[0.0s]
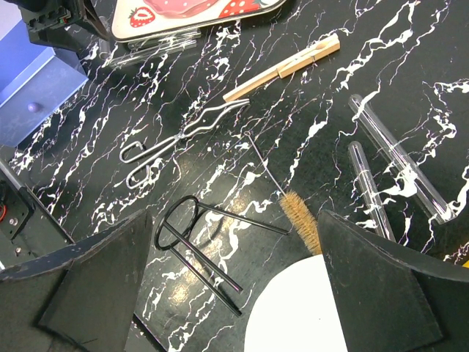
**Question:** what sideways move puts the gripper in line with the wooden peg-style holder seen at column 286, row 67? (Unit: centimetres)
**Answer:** For the wooden peg-style holder seen at column 286, row 67: 7.1 centimetres right.

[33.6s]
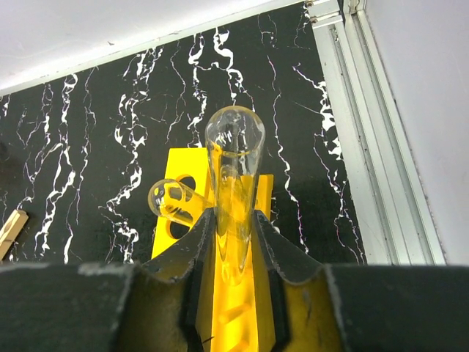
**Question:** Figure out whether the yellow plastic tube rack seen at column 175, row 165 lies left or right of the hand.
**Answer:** Should be left.

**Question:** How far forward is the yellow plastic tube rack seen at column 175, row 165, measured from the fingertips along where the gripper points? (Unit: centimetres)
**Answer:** Looks like 8.6 centimetres.

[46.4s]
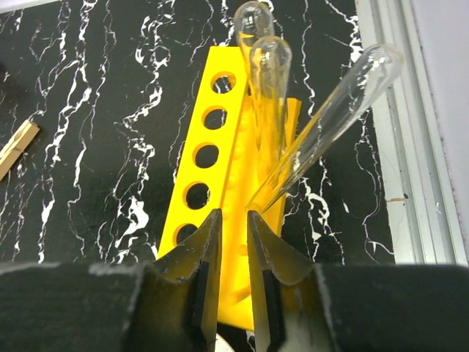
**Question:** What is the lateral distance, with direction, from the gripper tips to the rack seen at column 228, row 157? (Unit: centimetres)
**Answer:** Roughly 0.5 centimetres left for the rack seen at column 228, row 157.

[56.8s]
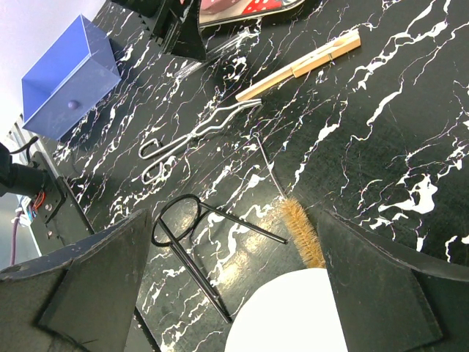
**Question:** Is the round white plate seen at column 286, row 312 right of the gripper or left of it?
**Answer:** Right.

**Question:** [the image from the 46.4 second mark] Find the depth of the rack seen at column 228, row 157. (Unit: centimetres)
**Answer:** 21.5 centimetres.

